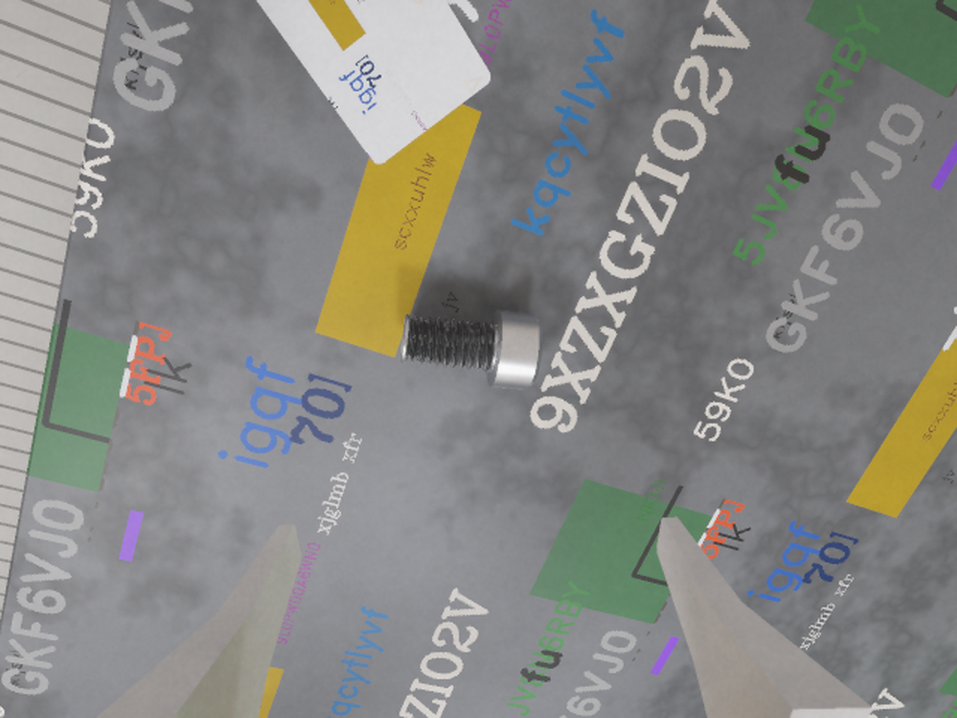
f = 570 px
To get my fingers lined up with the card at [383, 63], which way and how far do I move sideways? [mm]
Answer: Left by 33 mm
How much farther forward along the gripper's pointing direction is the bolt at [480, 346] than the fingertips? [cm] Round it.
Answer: 9 cm
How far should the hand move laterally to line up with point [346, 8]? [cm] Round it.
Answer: Left by 4 cm
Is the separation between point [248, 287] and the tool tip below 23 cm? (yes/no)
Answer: Yes
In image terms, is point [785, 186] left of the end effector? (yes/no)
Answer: No
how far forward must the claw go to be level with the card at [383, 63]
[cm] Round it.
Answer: 13 cm
